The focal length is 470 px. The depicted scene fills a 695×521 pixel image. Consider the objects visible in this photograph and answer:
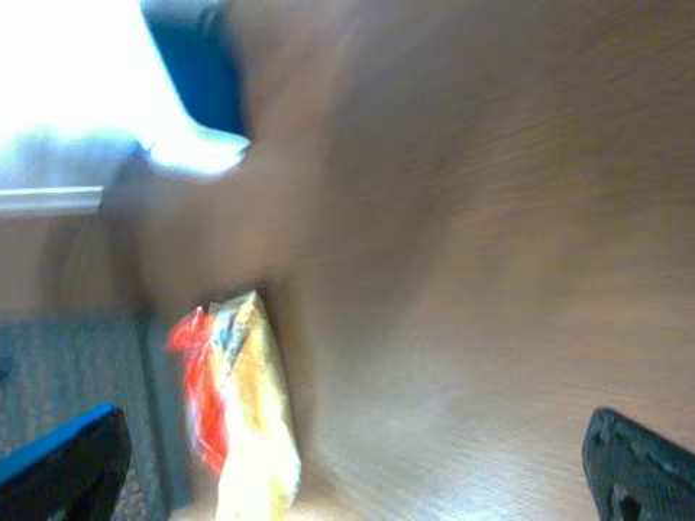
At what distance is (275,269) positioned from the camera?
387 mm

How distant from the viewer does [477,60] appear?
0.680 feet

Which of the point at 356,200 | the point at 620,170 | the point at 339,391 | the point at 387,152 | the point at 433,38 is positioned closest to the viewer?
the point at 620,170

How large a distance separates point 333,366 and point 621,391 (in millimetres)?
196

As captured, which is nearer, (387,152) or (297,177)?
(387,152)

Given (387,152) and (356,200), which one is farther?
(356,200)

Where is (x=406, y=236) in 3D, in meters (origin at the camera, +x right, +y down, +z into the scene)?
(0.032, -0.013, 0.256)

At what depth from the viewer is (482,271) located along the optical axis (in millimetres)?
215

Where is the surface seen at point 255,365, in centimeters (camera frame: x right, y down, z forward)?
(-7.6, 8.7, 39.2)

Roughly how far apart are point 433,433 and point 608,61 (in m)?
0.19

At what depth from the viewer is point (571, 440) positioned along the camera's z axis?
0.19 meters

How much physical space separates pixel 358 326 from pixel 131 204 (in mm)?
658

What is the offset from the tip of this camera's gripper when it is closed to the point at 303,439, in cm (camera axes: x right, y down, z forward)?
(-3.6, 10.8, 28.0)

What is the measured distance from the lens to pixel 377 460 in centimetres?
29.6

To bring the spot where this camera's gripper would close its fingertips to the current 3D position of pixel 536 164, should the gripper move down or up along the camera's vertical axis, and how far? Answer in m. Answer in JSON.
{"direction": "up", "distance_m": 0.074}

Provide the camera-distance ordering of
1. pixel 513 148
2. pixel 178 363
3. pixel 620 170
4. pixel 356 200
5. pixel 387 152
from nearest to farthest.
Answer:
pixel 620 170, pixel 513 148, pixel 387 152, pixel 356 200, pixel 178 363

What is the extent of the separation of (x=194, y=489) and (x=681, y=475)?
69.8 centimetres

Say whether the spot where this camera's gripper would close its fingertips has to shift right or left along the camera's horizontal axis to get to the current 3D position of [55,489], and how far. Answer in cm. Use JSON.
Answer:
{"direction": "left", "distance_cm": 4.7}

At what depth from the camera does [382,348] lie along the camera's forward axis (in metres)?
0.28

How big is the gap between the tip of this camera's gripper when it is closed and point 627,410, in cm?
12.6

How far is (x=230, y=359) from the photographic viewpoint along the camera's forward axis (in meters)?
0.40

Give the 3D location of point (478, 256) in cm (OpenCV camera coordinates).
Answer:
(6.1, -0.2, 21.7)

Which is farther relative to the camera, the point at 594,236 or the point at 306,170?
the point at 306,170

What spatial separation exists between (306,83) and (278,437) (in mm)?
273

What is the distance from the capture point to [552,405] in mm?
192

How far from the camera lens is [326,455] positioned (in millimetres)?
347
